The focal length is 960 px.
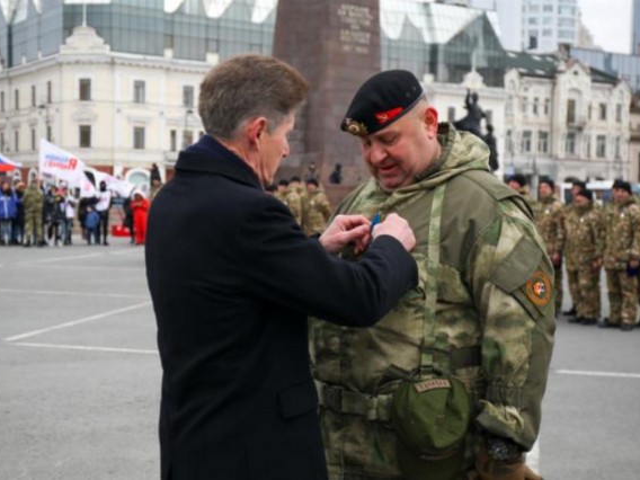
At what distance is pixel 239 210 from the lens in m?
2.45

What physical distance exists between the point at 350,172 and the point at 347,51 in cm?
275

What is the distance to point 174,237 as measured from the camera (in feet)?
8.31

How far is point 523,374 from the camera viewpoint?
273 cm

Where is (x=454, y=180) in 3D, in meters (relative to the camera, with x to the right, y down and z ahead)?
(0.41, -0.18, 2.92)

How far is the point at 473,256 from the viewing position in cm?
281

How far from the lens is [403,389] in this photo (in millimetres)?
2695

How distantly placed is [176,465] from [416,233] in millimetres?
965

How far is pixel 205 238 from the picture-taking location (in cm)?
247

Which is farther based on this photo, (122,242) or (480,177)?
(122,242)

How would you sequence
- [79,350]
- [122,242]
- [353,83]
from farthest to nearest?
[122,242]
[353,83]
[79,350]

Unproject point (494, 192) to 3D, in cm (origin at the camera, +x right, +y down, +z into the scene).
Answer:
(52, -14, 286)

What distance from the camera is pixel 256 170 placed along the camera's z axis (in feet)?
8.69

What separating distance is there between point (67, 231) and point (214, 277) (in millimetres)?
25492

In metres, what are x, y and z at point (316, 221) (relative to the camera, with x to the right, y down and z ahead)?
(-0.07, -0.33, 17.16)

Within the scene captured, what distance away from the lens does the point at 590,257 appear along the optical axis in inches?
506

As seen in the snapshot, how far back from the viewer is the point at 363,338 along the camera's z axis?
2.86m

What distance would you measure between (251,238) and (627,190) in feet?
35.7

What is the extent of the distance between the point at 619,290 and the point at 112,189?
20789mm

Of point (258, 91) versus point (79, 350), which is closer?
point (258, 91)

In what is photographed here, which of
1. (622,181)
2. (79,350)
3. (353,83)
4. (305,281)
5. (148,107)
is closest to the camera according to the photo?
(305,281)

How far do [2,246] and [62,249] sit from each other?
6.90ft

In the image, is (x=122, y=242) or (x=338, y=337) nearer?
(x=338, y=337)
